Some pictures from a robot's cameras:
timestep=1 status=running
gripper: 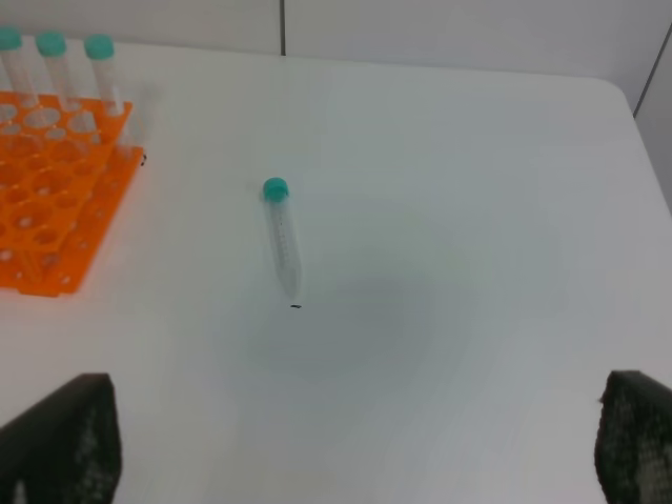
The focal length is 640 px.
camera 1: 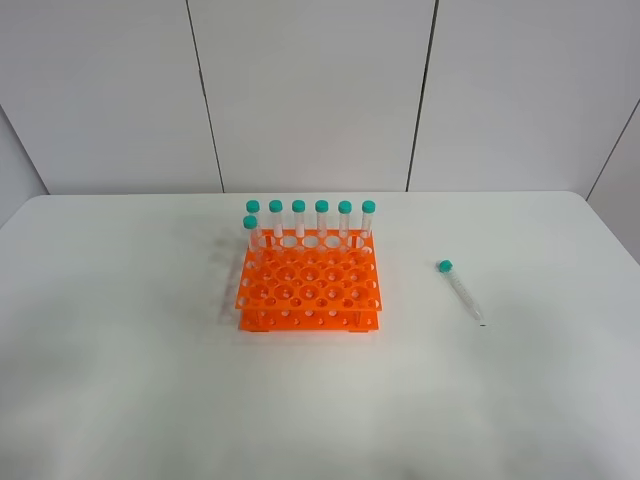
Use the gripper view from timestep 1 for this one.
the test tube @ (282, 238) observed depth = 0.525 m
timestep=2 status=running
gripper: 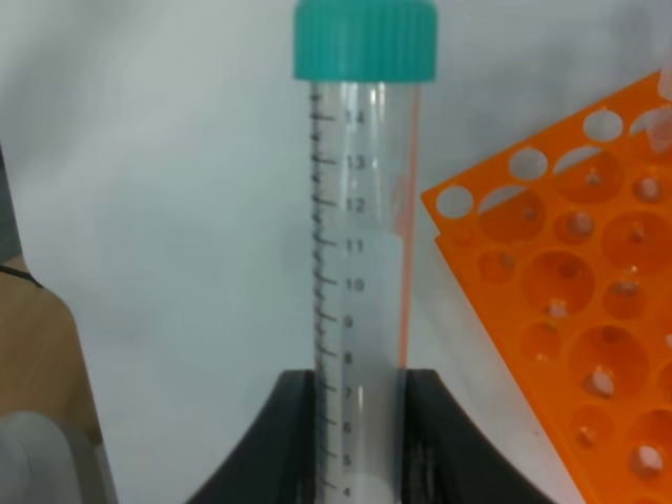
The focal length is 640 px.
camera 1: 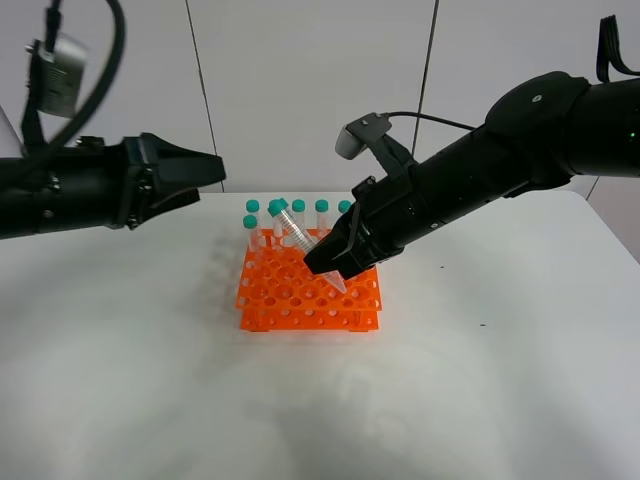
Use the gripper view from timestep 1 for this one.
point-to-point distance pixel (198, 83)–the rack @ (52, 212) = 0.259 m
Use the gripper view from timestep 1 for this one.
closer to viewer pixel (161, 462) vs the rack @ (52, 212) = pixel (161, 462)
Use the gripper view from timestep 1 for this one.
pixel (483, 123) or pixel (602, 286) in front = pixel (602, 286)
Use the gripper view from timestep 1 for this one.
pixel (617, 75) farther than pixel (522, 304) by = 0.216 m
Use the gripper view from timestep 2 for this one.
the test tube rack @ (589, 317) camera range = 0.254 m
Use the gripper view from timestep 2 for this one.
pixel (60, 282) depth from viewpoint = 0.399 m
